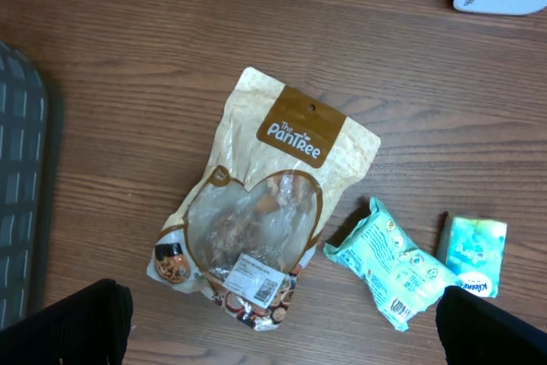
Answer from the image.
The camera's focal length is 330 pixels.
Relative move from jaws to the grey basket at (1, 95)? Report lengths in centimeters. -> 21.3 cm left, 2.3 cm up, 18.1 cm forward
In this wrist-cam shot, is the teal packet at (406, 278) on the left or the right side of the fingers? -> Right
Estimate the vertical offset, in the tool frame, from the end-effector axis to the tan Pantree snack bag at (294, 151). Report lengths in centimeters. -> 3.6 cm down
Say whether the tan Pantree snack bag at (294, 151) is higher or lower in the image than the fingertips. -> Higher
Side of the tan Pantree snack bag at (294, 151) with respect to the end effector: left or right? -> Right
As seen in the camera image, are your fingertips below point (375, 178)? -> Yes
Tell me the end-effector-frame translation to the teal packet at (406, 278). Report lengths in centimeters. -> 12.0 cm right, 14.5 cm down, 16.9 cm forward
